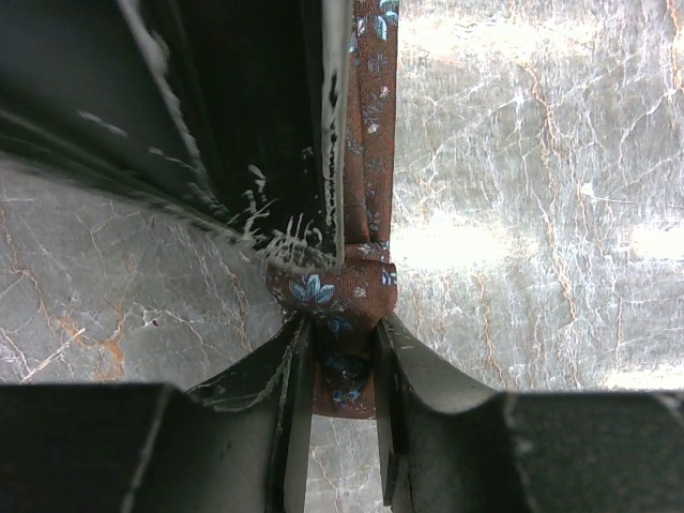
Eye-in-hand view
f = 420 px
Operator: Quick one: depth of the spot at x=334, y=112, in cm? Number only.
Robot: 7
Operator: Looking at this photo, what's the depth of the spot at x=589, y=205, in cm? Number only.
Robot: 15
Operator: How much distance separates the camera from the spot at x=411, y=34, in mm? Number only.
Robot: 131
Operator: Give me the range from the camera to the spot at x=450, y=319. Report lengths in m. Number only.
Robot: 0.16
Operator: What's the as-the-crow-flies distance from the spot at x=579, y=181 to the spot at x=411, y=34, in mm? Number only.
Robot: 77
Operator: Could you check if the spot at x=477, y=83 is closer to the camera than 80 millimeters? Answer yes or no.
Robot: no
